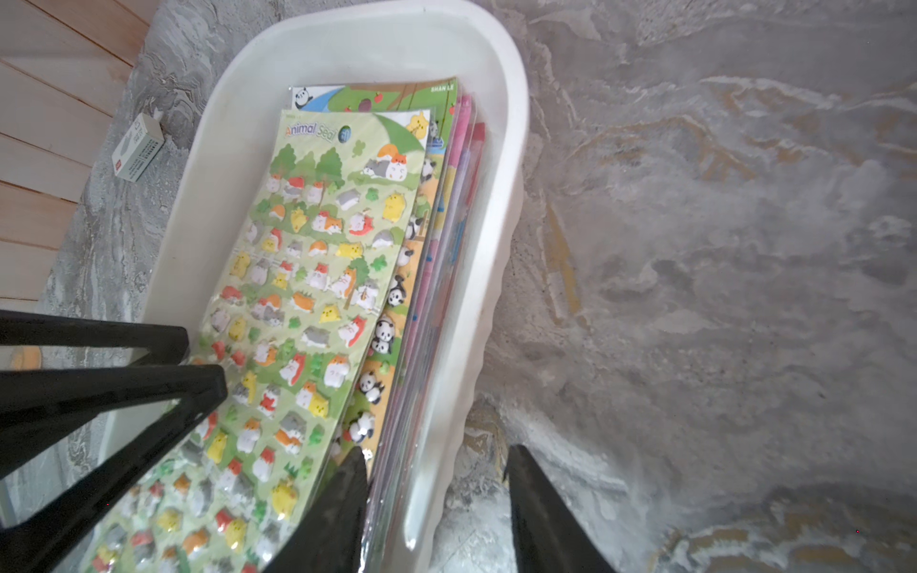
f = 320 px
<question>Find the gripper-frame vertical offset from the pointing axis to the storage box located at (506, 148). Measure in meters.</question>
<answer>The up/down offset of the storage box located at (506, 148) from the tool axis, in the tool frame, is 0.078 m up.</answer>
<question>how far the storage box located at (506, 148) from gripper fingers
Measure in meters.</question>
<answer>Measured from the fingertips, the storage box located at (506, 148) is 0.092 m away.</answer>
